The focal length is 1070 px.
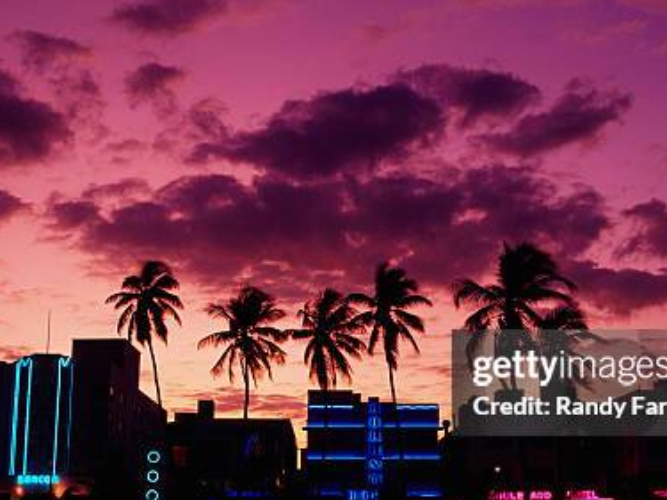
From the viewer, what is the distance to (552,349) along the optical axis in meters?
67.7

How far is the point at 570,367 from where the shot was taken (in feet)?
231

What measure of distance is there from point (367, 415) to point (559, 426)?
14272 mm

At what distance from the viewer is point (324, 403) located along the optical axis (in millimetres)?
78811

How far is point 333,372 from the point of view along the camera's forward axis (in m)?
74.0

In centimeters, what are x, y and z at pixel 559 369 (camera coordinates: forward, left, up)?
(7074, -1507, -796)

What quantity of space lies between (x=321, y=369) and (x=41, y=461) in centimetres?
2286

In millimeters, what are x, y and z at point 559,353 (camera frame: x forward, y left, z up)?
(68145, -14513, -6634)

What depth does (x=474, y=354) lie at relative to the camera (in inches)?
2562

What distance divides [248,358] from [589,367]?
2396 centimetres

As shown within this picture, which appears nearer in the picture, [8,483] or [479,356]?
[479,356]

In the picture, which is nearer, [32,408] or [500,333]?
[500,333]

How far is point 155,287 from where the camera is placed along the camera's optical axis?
76.2 m

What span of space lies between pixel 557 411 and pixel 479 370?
19743 millimetres

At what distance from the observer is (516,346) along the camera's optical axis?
64.3 meters

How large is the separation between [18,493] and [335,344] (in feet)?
86.4

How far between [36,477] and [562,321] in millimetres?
39859

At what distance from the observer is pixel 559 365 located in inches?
2756

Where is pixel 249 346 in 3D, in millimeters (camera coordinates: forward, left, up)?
(76664, 5999, -6912)

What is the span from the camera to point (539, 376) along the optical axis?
69.1 meters

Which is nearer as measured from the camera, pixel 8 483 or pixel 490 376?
pixel 490 376
